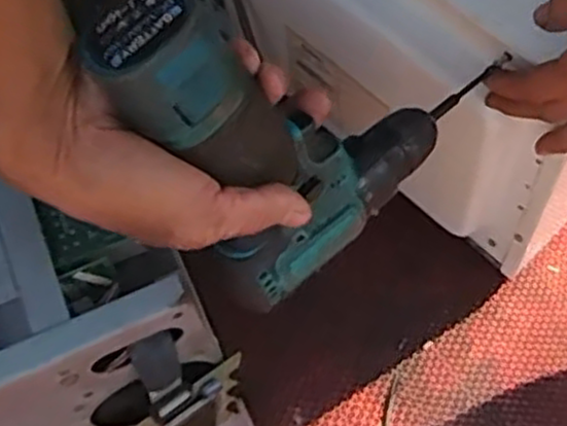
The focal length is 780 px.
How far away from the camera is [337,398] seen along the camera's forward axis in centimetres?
69.8

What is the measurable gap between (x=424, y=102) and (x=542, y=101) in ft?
0.525

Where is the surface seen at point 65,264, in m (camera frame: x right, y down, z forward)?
(-0.114, 0.027, 0.428)

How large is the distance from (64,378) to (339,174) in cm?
17.5

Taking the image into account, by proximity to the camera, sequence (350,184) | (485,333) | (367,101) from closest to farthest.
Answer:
(350,184) → (367,101) → (485,333)

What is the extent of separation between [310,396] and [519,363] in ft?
0.631

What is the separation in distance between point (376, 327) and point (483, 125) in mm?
255

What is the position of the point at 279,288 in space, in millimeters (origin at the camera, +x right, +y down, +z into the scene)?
(-1, 41, 426)

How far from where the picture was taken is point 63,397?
16.99 inches

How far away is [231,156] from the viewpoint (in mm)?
360

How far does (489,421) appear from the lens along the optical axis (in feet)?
2.225

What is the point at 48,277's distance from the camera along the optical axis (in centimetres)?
41.2

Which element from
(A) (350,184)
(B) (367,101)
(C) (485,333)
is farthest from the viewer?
(C) (485,333)

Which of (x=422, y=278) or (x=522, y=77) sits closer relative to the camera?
(x=522, y=77)

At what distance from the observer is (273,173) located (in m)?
0.390

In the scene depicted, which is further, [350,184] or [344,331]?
[344,331]

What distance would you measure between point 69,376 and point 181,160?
0.137 meters

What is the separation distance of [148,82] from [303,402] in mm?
450

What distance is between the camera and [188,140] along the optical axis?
33.8 cm

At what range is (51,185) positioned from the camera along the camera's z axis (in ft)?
1.080

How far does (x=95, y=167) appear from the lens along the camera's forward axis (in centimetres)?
32.4

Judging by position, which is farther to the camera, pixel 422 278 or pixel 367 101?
pixel 422 278

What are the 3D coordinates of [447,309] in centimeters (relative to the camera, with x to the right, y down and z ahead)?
(15.4, 9.0, 72.0)
